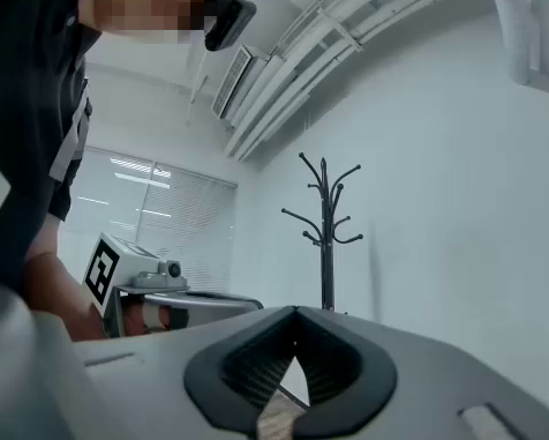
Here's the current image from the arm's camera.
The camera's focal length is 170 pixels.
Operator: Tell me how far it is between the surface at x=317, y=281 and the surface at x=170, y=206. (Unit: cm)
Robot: 174.0
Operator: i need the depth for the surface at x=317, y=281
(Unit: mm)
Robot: 1204
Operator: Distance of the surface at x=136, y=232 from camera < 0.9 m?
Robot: no
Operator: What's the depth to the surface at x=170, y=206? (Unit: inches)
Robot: 73.5
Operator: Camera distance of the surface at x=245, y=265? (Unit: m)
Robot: 2.140
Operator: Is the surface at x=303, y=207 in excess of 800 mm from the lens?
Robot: yes
